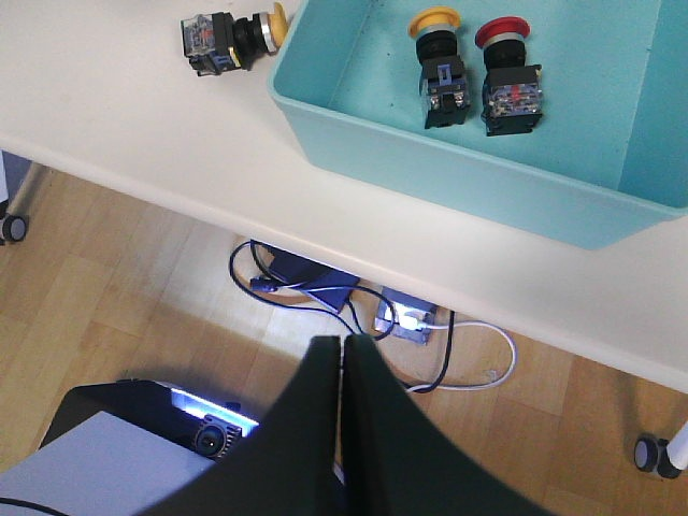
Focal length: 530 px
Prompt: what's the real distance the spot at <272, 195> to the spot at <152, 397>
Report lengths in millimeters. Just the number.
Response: 714

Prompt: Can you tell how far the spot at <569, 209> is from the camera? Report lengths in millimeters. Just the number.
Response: 314

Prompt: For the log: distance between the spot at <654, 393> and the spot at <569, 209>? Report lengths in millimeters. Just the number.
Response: 904

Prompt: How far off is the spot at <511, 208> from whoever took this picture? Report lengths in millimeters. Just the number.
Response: 344

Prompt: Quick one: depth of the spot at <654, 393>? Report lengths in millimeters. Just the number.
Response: 1025

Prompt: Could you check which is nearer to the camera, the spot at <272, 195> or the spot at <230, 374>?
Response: spot at <272, 195>

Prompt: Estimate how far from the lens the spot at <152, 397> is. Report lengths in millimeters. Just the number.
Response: 968

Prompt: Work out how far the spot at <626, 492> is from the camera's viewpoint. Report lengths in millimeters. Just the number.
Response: 983

